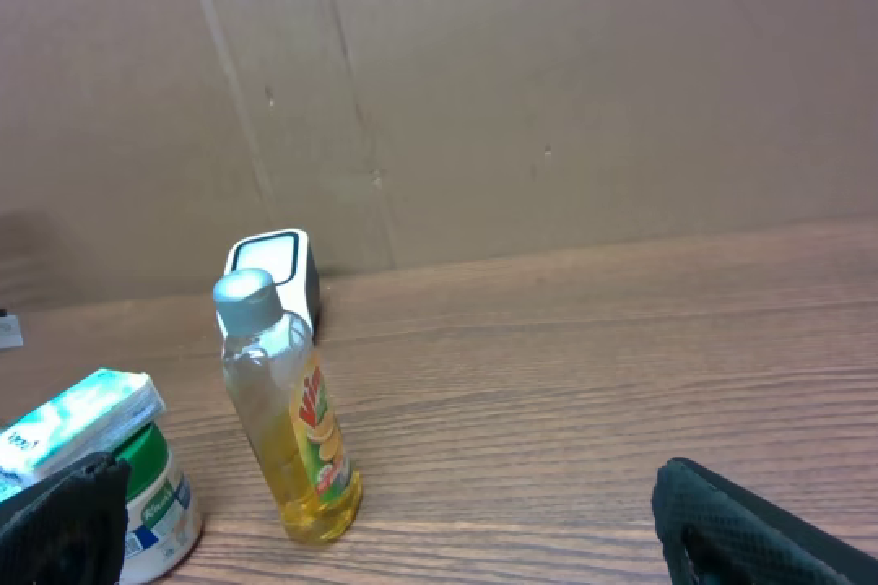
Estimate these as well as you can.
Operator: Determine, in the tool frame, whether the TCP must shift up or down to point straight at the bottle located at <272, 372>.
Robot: Down.
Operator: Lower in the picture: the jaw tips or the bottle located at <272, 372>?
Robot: The jaw tips.
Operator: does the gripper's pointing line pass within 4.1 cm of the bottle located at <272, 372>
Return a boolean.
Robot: False
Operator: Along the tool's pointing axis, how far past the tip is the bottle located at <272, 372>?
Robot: About 14.9 cm.
